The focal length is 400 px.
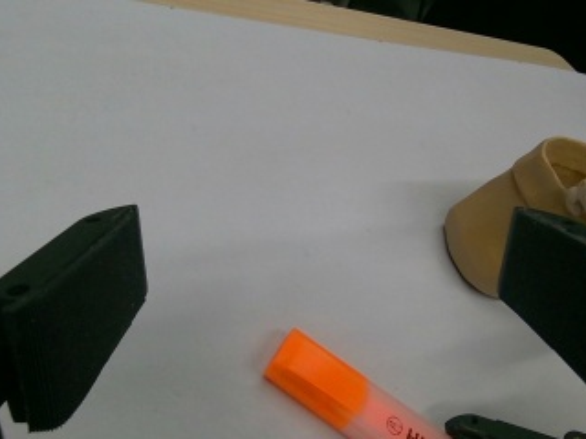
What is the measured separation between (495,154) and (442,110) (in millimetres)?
59

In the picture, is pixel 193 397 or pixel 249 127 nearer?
pixel 193 397

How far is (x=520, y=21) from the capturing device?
1.124m

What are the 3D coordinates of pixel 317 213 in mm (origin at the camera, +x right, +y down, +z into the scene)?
(15, -4, 235)

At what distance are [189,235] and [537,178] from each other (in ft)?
0.582

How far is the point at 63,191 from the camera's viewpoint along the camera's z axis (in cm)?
19.3

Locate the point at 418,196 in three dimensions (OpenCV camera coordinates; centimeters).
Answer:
(8.6, -1.6, 27.3)

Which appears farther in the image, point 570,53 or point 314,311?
point 570,53

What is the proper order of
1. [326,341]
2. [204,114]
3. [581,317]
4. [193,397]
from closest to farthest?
[581,317] < [193,397] < [326,341] < [204,114]

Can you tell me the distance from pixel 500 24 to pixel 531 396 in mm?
1292

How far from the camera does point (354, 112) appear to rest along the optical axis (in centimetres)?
30.8

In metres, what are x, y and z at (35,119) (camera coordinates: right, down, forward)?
(-0.138, -0.053, 0.212)

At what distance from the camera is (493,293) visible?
22.9 cm

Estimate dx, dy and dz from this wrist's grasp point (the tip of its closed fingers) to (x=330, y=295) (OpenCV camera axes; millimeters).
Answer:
(9, 32, 91)

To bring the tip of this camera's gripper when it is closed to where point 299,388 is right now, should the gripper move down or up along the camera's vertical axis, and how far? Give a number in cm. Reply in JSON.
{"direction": "down", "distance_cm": 6.3}

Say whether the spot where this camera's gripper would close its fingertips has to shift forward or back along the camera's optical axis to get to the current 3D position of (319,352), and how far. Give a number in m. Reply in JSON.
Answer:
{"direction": "forward", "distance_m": 0.057}

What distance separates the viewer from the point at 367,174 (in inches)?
10.61

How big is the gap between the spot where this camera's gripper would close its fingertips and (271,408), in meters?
0.090

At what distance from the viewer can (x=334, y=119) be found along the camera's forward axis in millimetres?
294

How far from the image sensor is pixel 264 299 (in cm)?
19.3

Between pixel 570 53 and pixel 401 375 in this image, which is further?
pixel 570 53

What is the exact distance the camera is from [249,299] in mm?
190

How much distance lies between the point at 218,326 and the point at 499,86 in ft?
1.300

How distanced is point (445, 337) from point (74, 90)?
0.253 metres

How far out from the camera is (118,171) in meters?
0.210

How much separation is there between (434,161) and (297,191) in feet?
0.412

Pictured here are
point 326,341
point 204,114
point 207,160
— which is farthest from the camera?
point 204,114
